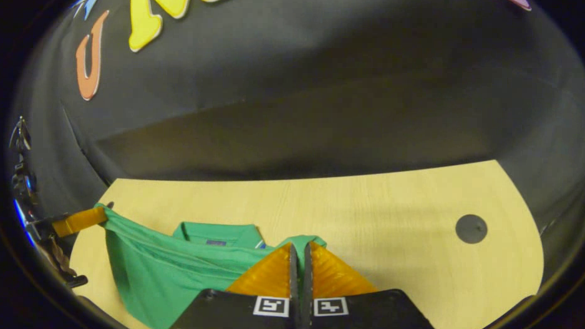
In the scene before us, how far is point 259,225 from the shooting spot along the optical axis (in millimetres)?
293

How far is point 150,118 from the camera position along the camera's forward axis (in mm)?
306

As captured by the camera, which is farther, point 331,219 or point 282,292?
point 331,219

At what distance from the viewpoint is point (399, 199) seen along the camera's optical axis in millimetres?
268

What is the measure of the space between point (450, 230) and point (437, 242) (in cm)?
3.0

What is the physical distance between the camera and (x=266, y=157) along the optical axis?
337mm

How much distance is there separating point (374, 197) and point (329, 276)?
0.723 feet

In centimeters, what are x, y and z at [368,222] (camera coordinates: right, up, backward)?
(10.4, -9.1, -25.3)

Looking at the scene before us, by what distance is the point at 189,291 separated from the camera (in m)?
0.184

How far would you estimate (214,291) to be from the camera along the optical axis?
6.6cm

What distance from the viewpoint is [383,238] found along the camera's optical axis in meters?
0.225

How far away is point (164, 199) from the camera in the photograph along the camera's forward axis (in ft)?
1.287

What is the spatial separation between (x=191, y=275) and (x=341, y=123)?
31.9 cm

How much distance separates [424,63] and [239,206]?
37.1 centimetres

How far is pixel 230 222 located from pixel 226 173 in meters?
0.123

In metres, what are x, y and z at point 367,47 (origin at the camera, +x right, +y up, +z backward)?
(0.081, 0.146, -0.174)

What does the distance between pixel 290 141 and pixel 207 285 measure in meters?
0.263

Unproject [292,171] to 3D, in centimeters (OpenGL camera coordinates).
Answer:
(0.1, -1.5, -35.6)

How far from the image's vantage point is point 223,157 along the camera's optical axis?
35.4 cm

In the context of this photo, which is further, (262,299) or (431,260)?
(431,260)

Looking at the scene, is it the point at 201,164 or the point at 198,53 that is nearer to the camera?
the point at 198,53

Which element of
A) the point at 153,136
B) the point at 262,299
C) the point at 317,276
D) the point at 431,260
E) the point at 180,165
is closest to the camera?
the point at 262,299

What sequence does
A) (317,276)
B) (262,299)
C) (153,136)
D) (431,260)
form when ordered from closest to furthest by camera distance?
1. (262,299)
2. (317,276)
3. (431,260)
4. (153,136)
